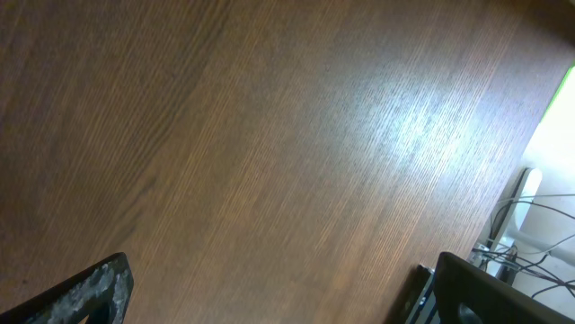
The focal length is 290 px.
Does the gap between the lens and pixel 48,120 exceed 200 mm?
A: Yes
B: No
A
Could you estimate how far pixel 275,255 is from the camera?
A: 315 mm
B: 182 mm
A
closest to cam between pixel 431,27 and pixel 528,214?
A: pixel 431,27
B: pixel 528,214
A
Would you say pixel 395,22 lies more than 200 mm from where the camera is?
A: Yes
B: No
A
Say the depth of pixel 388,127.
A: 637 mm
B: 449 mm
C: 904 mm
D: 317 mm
D
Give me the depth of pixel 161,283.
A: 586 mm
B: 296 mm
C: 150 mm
B
